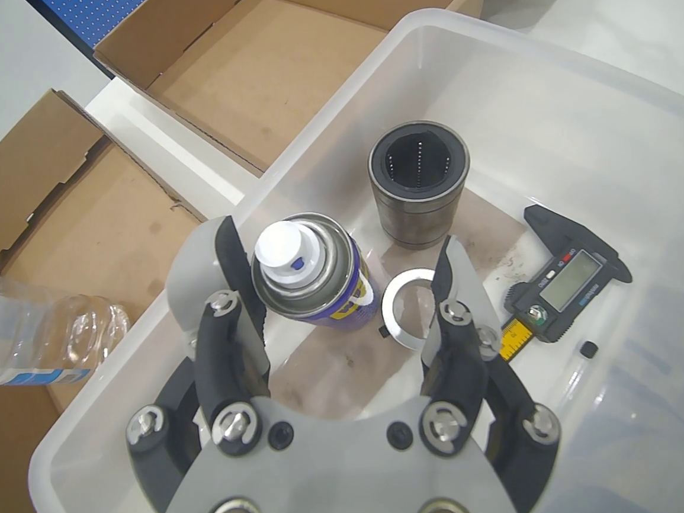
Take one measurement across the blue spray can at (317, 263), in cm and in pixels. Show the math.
True span ≈ 4.2 cm
Endpoints: (308, 322), (325, 215)
Span in the image = √((325 − 308)² + (322 − 215)²) = 108 px
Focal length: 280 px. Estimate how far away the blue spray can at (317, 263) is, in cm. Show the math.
Distance from the camera = focal length × true span / span in the image = 280 × 4.2 / 108 = 10.9 cm
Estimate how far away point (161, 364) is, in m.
0.136
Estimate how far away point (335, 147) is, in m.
0.151
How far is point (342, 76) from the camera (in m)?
0.275
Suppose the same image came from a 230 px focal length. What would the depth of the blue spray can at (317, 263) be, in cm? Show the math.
Distance from the camera = focal length × true span / span in the image = 230 × 4.2 / 108 = 8.9 cm
